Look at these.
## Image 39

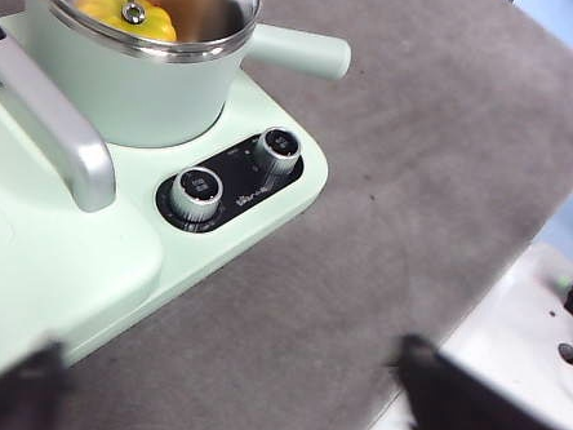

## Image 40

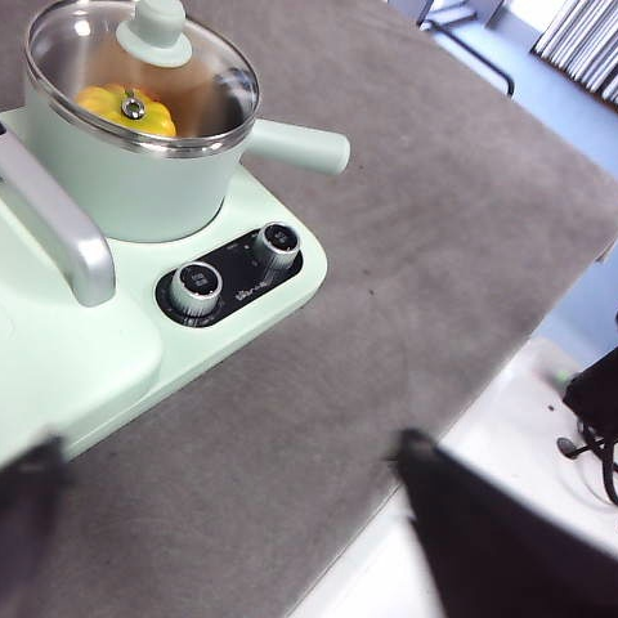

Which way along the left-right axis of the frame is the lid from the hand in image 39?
Left.
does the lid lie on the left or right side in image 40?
Left.
